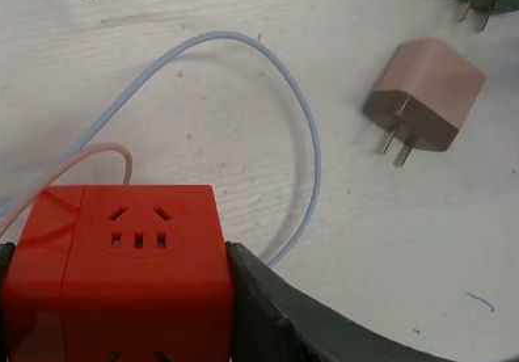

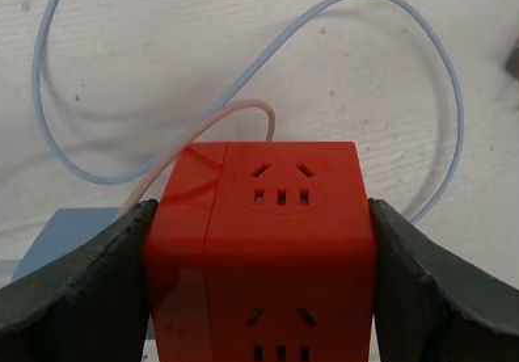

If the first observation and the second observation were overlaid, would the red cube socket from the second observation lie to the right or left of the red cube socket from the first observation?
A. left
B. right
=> B. right
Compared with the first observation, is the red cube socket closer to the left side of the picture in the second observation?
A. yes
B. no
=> B. no
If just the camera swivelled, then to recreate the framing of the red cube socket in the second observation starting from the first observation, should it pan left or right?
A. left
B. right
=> A. left
